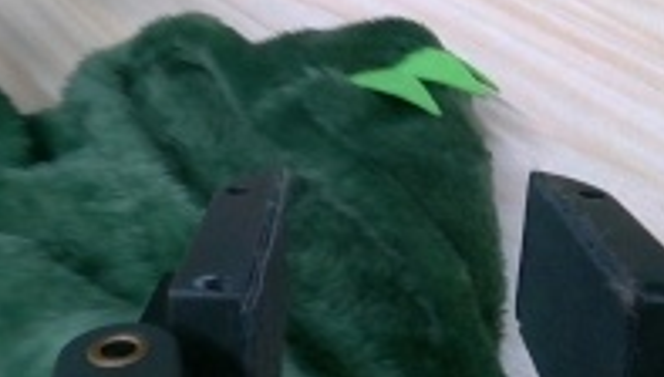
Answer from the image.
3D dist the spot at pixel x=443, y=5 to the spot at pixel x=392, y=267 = 11 centimeters
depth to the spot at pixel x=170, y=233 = 16 centimeters
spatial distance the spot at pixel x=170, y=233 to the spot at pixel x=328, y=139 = 4 centimeters
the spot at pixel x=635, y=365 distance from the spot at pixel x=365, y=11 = 17 centimeters
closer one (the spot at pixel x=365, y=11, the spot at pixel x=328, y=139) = the spot at pixel x=328, y=139
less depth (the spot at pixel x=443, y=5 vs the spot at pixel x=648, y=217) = the spot at pixel x=648, y=217
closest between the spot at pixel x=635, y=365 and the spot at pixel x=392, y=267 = the spot at pixel x=635, y=365
